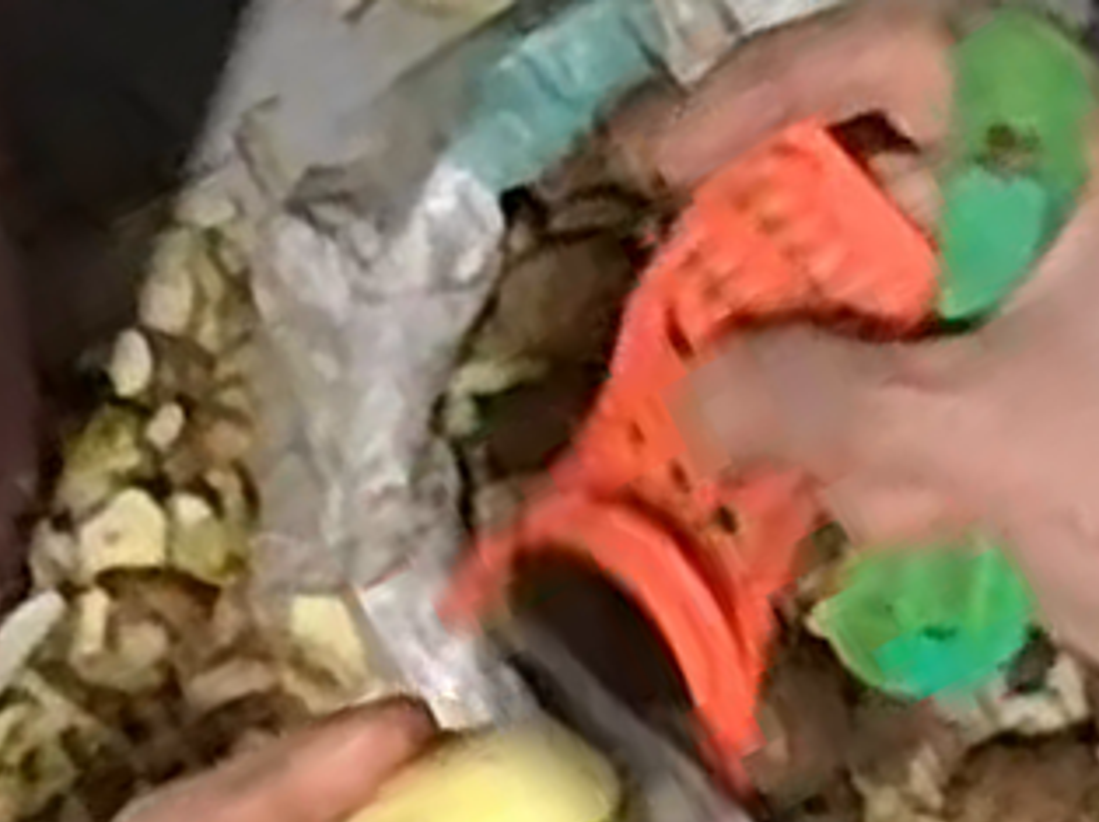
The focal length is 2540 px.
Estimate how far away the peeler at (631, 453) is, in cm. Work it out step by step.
Opposite edges: (885, 186), (600, 678)
True size ≈ 9.0 cm
Apparent size = sqrt((885 - 600)^2 + (678 - 186)^2) = 569 px
Depth = focal length * true size / apparent size = 2540 * 9.0 / 569 = 40.2 cm
